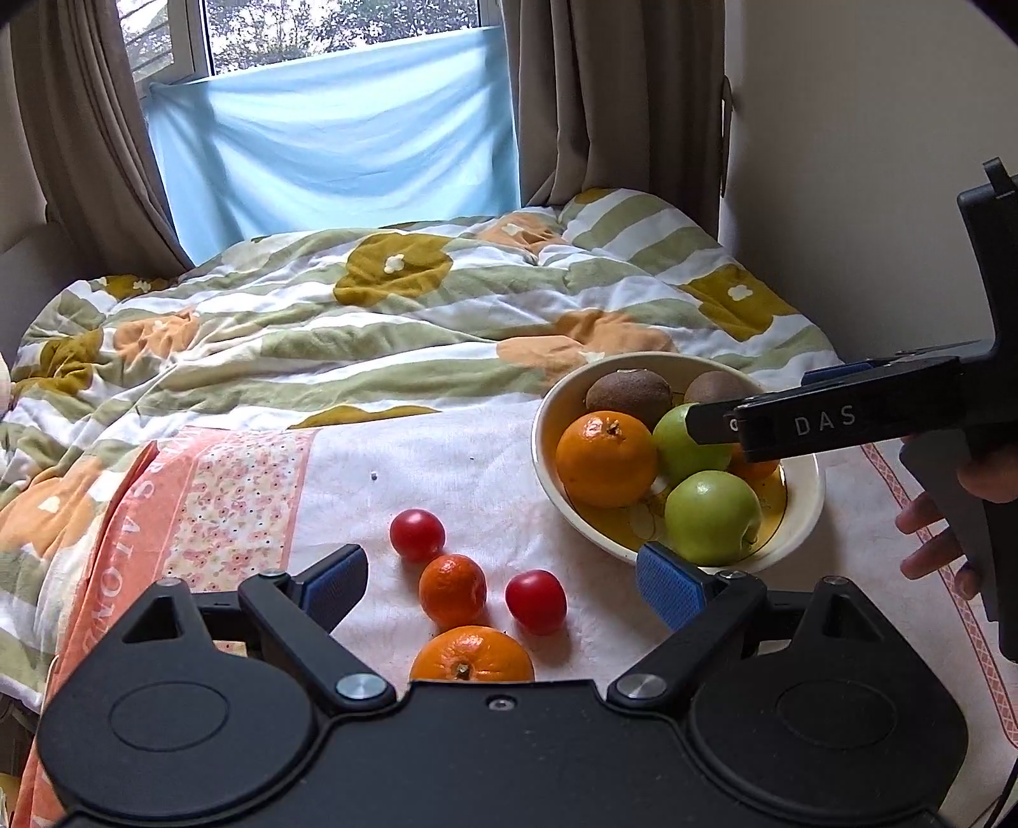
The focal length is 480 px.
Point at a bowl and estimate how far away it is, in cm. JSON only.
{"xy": [800, 476], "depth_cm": 27.6}
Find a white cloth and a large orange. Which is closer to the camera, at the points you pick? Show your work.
White cloth: at (464, 467), depth ≈ 33.2 cm
Large orange: at (606, 455), depth ≈ 26.4 cm
Depths: 26.4 < 33.2
Answer: large orange
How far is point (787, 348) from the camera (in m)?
0.663
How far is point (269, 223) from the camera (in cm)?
129.8
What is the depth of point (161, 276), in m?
1.192
